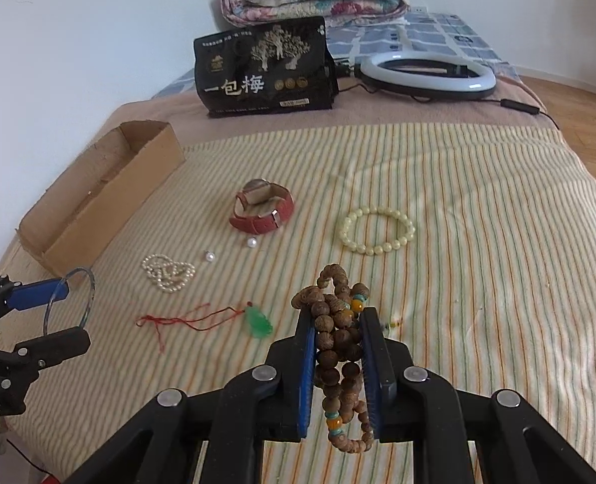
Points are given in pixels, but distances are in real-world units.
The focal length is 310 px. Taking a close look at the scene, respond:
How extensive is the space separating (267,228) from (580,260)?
298 millimetres

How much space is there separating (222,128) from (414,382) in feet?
1.588

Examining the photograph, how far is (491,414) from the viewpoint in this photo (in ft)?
0.180

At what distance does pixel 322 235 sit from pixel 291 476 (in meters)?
0.198

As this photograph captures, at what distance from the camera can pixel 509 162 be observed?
0.282 metres

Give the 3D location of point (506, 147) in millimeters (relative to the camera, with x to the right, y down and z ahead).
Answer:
(247, -114, 297)

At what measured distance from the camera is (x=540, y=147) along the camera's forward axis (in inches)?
11.29

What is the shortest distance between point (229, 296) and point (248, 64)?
37.5 cm

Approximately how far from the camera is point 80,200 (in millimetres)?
418

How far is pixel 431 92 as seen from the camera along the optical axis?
39.1 cm

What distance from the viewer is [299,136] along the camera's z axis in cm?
39.4

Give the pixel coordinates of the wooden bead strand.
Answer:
[338, 336]

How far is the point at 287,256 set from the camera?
0.268 m

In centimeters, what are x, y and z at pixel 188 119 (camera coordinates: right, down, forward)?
(-21.6, -23.0, 53.4)

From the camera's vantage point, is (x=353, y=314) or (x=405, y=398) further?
(x=353, y=314)

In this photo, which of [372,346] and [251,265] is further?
[251,265]

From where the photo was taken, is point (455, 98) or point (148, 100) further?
point (148, 100)

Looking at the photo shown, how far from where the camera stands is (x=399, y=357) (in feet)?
0.268
